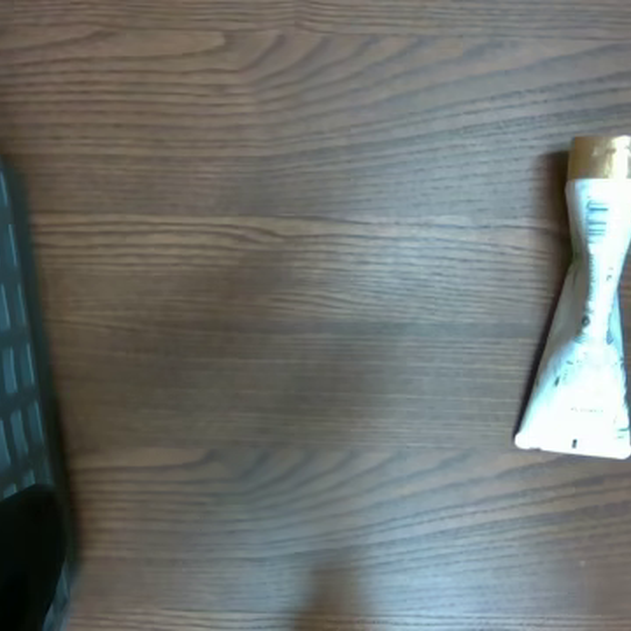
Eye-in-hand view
From the wrist camera view, how far is the tube at column 574, row 419 from the fingertips?

320 mm

From the wrist camera view, how far is the barcode at column 598, row 211 from the fingertips?

299 mm

